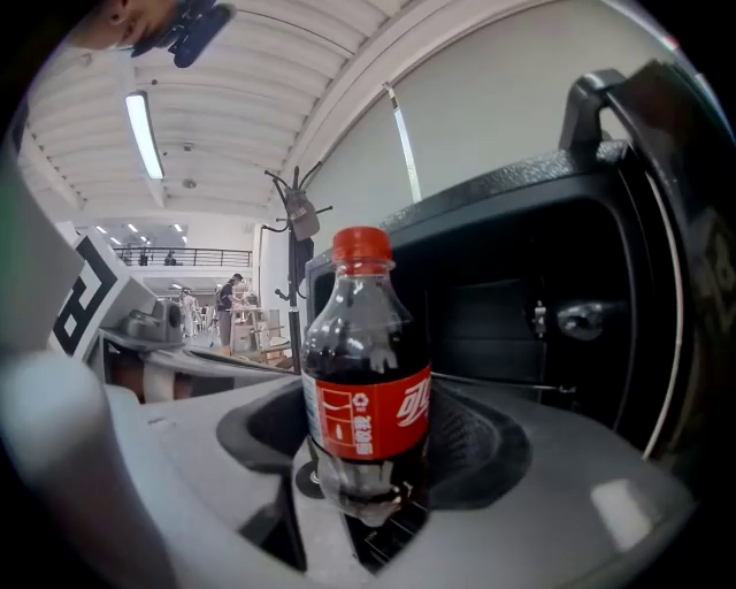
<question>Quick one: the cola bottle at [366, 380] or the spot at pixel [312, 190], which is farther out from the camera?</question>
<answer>the spot at pixel [312, 190]</answer>
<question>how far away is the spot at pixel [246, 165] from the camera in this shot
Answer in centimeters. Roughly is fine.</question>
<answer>174 cm</answer>
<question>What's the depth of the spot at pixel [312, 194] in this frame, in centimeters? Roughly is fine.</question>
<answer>183 cm</answer>
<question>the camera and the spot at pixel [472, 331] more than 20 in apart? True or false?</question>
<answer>false</answer>
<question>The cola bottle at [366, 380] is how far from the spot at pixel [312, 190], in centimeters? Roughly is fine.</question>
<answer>228 cm</answer>
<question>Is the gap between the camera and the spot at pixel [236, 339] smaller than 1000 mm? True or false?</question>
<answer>false</answer>
